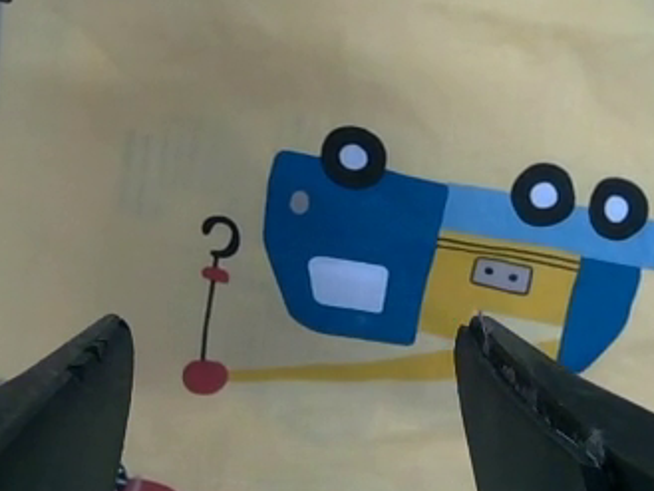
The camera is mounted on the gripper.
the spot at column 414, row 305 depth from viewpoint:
9.0 inches.
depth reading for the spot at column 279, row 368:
9.3 inches.
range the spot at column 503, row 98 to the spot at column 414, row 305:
2.5 inches.
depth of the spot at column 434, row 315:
9.1 inches.
